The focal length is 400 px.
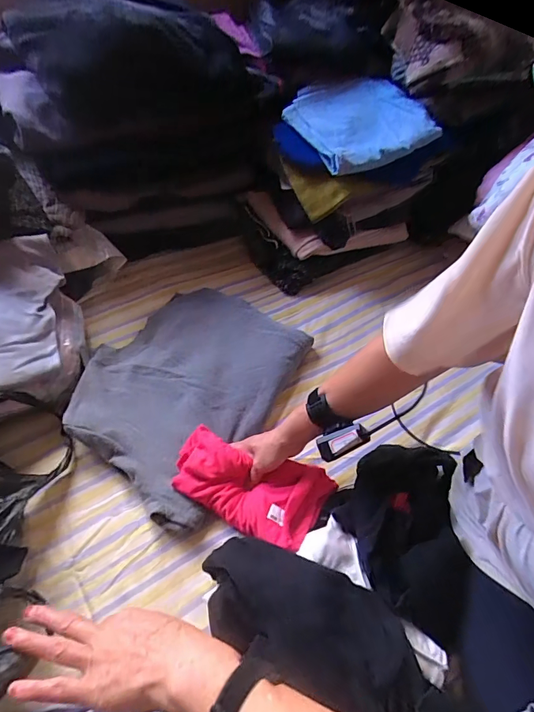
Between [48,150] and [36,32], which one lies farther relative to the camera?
[48,150]

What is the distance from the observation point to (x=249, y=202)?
0.982 meters

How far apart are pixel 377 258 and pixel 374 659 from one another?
821 millimetres

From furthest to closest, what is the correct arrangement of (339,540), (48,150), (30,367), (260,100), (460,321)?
(260,100)
(48,150)
(30,367)
(339,540)
(460,321)

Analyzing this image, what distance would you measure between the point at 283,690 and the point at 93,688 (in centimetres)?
16.8

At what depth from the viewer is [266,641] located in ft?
1.556

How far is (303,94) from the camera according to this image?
0.874m

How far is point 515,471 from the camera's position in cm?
36.9

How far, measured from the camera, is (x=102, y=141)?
0.815 m

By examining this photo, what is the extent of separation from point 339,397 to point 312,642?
295mm

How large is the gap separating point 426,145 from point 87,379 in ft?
2.743

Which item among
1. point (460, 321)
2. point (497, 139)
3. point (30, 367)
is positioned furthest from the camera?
point (497, 139)

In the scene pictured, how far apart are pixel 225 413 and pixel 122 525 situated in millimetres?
237

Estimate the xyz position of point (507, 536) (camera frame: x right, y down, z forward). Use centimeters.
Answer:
(27.9, 21.0, 46.5)

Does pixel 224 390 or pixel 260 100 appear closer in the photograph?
pixel 224 390

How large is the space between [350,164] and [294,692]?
0.816 meters

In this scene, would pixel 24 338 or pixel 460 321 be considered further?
pixel 24 338

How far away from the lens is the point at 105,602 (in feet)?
1.814

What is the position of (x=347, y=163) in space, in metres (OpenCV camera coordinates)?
(0.159, -0.380, 0.792)

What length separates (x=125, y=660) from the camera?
35.6 centimetres

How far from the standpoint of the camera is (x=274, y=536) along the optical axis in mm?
575

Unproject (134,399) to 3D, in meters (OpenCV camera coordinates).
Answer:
(-0.234, 0.077, 0.707)

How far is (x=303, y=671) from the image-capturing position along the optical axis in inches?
17.94
